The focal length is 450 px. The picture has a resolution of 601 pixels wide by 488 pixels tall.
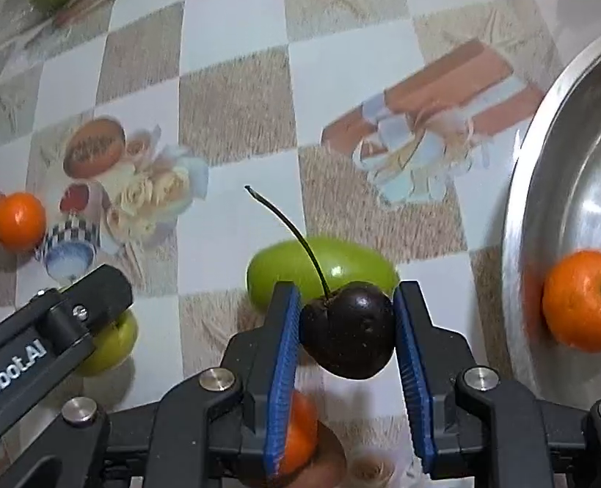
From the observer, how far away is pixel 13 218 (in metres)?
0.223

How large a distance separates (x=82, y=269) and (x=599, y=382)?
0.255 m

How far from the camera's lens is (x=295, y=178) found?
0.201 m

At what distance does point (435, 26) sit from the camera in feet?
0.636

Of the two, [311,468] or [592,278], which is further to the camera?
[311,468]

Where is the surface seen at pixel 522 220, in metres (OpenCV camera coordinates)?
(0.073, -0.006, 0.136)

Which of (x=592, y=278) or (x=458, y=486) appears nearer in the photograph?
(x=592, y=278)

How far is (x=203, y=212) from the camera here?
0.213m

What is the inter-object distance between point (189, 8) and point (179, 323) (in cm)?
18.6

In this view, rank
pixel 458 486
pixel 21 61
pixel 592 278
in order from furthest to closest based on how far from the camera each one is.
pixel 21 61
pixel 458 486
pixel 592 278

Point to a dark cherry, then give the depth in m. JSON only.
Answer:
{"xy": [348, 332], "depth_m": 0.114}

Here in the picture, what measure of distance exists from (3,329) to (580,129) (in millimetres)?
197

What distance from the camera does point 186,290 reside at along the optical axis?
0.679 feet

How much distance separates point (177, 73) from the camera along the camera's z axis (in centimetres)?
23.7

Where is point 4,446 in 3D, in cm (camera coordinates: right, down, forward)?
(-19.3, 13.8, 22.5)

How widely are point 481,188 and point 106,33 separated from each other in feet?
0.861

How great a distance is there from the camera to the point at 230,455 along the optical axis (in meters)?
0.071

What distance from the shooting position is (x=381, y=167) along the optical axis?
0.620ft
